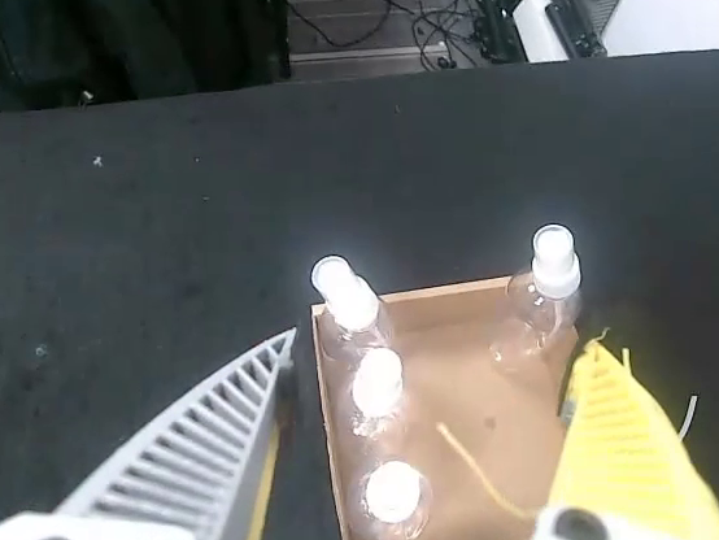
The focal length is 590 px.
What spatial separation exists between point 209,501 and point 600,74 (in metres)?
0.556

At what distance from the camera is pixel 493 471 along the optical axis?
0.376 meters

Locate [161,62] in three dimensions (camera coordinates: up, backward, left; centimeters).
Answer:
(21.4, -60.6, 20.4)

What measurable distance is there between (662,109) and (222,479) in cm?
54.5

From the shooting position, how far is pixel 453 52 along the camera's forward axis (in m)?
1.560

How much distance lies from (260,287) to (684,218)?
33.4 cm

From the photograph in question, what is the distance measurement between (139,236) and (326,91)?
8.25 inches

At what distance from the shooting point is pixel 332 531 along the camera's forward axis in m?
0.359

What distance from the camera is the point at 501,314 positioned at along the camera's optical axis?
0.404 metres

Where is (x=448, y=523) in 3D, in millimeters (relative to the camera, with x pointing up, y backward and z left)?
(-152, -362, -53)

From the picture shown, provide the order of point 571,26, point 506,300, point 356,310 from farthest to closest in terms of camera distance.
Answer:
point 571,26
point 506,300
point 356,310

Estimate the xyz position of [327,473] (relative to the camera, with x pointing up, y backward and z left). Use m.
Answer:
(-0.126, -0.373, 0.020)

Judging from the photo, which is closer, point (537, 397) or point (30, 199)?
point (537, 397)

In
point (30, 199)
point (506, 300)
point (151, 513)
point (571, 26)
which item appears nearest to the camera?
point (151, 513)

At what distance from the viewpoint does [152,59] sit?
23.50 inches

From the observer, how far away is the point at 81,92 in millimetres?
590

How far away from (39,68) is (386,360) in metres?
0.477

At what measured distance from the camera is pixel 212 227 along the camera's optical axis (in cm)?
46.1

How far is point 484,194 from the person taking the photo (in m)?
0.477

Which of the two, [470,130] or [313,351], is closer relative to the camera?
[313,351]

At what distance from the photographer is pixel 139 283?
43.8 centimetres

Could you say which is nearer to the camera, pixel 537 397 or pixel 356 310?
pixel 356 310

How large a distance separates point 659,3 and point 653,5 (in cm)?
1.8
